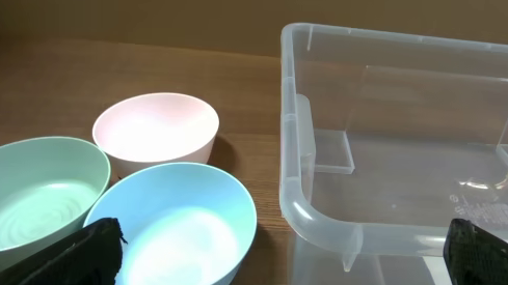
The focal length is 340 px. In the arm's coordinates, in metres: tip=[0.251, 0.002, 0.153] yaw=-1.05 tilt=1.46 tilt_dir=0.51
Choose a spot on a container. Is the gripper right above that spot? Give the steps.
Container: at (443, 130)
Spot straight below the gripper: below the picture
Error right in the picture: about 0.215 m
Error up in the picture: about 0.290 m
Picture right, in the arm's axes = (cos(yaw), sin(yaw)) = (cos(-1.05), sin(-1.05)) = (0.498, -0.867)
Picture up, in the arm's axes = (-sin(yaw), cos(yaw)) = (0.867, 0.498)
Move = error right * picture right + error up * picture up = 0.215 * (0.498, -0.867) + 0.290 * (0.867, 0.498) = (0.358, -0.042) m
New position = tip + move = (0.251, 0.002) + (0.358, -0.042) = (0.609, -0.040) m
Length of the move = sqrt(0.358^2 + (-0.042)^2) = 0.360 m
Lined up (within 0.02 m)? 0.360 >= 0.02, so no
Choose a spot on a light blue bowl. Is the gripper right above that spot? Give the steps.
Light blue bowl: at (182, 204)
Spot straight below the gripper: below the picture
Error right in the picture: about -0.075 m
Error up in the picture: about 0.146 m
Picture right, in the arm's axes = (cos(yaw), sin(yaw)) = (cos(-1.05), sin(-1.05)) = (0.498, -0.867)
Picture up, in the arm's axes = (-sin(yaw), cos(yaw)) = (0.867, 0.498)
Move = error right * picture right + error up * picture up = -0.075 * (0.498, -0.867) + 0.146 * (0.867, 0.498) = (0.089, 0.138) m
New position = tip + move = (0.251, 0.002) + (0.089, 0.138) = (0.340, 0.140) m
Length of the move = sqrt(0.089^2 + 0.138^2) = 0.164 m
Lined up (within 0.02 m)? 0.164 >= 0.02, so no
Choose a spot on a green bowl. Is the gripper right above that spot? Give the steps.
Green bowl: at (29, 187)
Spot straight below the gripper: below the picture
Error right in the picture: about -0.213 m
Error up in the picture: about 0.152 m
Picture right, in the arm's axes = (cos(yaw), sin(yaw)) = (cos(-1.05), sin(-1.05)) = (0.498, -0.867)
Picture up, in the arm's axes = (-sin(yaw), cos(yaw)) = (0.867, 0.498)
Move = error right * picture right + error up * picture up = -0.213 * (0.498, -0.867) + 0.152 * (0.867, 0.498) = (0.026, 0.260) m
New position = tip + move = (0.251, 0.002) + (0.026, 0.260) = (0.277, 0.262) m
Length of the move = sqrt(0.026^2 + 0.260^2) = 0.261 m
Lined up (within 0.02 m)? 0.261 >= 0.02, so no
